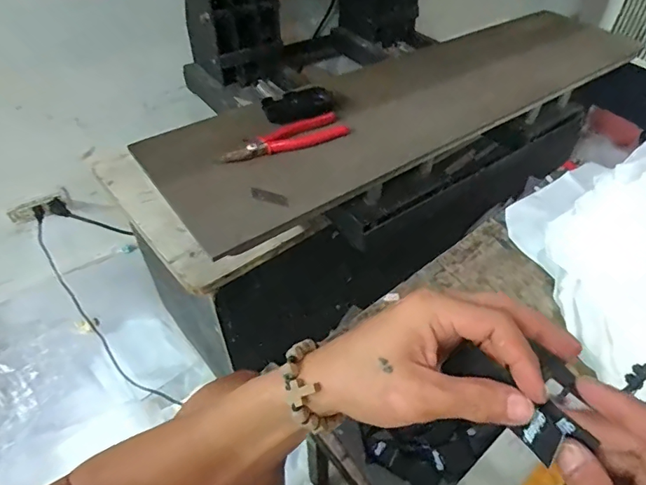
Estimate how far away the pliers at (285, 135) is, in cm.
65.7
